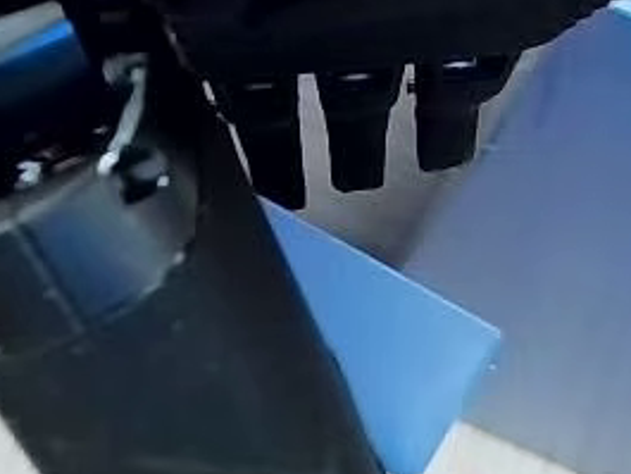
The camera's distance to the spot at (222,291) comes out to 3 inches.
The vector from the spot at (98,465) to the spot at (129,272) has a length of 1 inch.
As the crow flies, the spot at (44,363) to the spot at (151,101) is 1 inch.
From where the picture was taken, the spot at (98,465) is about 3 inches away.
